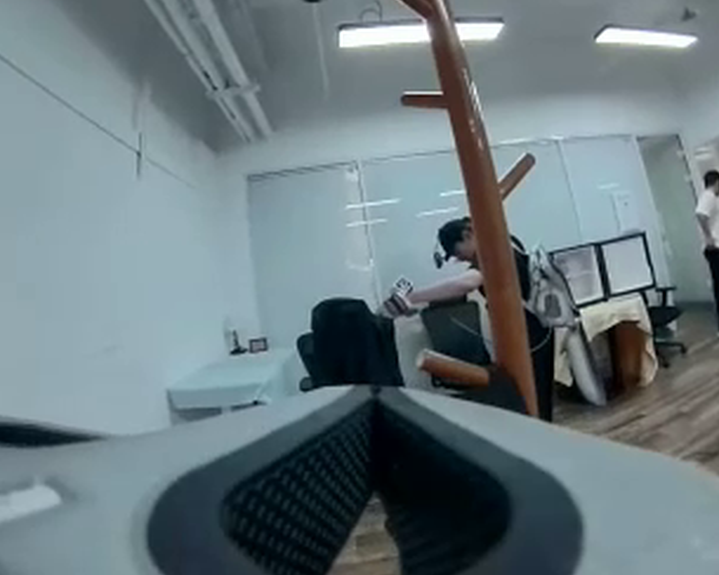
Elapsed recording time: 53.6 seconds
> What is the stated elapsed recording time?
The stated elapsed recording time is 53.6 seconds.
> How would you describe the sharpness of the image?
The image is rather soft and slightly blurry, with little fine detail.
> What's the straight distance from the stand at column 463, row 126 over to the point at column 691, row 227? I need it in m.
4.97
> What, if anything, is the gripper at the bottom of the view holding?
The gripper does not appear to be holding anything.
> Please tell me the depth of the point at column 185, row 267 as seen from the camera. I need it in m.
2.35
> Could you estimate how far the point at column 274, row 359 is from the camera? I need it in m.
2.58
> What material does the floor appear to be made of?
The floor appears to be made of wood or wood-look planks.
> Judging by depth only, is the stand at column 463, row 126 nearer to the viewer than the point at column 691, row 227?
Yes
